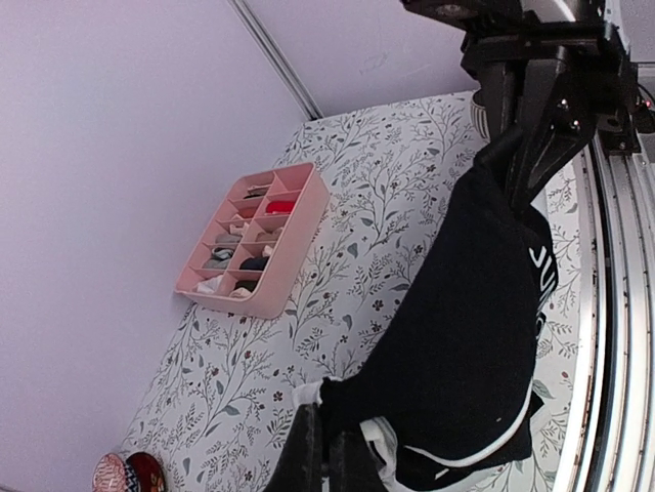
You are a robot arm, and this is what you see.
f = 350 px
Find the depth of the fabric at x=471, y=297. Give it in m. around 0.120 meters
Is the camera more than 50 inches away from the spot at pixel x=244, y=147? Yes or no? no
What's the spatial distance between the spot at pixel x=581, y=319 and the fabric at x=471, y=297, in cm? around 32.9 centimeters
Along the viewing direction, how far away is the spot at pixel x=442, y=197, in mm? around 552 millimeters
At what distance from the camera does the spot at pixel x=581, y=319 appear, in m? around 0.326 meters
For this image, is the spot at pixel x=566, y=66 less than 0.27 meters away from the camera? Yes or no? yes
